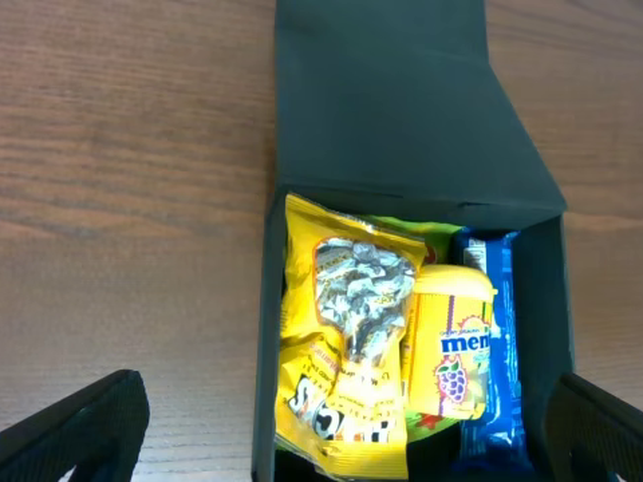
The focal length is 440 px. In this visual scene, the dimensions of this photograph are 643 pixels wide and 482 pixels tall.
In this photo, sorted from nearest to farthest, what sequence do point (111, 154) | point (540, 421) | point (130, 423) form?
point (130, 423)
point (540, 421)
point (111, 154)

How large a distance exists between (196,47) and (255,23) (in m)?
0.054

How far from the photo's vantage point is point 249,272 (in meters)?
0.319

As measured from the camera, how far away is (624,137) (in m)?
0.420

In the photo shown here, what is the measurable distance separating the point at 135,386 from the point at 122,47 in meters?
0.318

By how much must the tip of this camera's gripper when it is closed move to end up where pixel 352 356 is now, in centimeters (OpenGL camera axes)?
(1.5, -3.4, -15.8)

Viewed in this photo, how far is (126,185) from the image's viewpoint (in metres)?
0.315

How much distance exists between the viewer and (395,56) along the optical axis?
14.52 inches

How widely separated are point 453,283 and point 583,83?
301 mm

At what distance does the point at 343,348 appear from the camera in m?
0.257

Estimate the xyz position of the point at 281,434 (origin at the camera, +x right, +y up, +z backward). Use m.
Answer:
(-0.020, -0.098, -0.220)

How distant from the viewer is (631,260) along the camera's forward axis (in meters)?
0.390

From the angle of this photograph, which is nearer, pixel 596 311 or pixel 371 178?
pixel 371 178

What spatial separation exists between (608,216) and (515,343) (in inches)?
7.18

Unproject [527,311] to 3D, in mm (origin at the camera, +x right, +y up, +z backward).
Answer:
(151, -51, -310)

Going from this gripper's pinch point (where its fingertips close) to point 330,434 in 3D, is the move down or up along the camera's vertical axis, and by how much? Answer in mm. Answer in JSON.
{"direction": "down", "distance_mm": 81}

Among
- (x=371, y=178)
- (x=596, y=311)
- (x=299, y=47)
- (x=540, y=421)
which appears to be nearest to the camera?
(x=371, y=178)

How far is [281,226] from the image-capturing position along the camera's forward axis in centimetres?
25.5

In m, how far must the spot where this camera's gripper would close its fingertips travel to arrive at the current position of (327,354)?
0.167

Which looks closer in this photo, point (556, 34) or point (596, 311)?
point (596, 311)

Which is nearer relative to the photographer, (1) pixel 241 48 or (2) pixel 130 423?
(2) pixel 130 423

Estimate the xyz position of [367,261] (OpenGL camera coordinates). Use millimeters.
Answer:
(28, -13, -262)

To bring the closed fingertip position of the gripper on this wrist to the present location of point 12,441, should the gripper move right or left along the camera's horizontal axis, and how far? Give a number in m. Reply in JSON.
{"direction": "left", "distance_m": 0.049}

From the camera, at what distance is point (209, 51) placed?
34.8 centimetres

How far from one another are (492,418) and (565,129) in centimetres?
28.3

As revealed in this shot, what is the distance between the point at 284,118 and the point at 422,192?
10.1 centimetres

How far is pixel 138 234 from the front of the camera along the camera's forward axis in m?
0.310
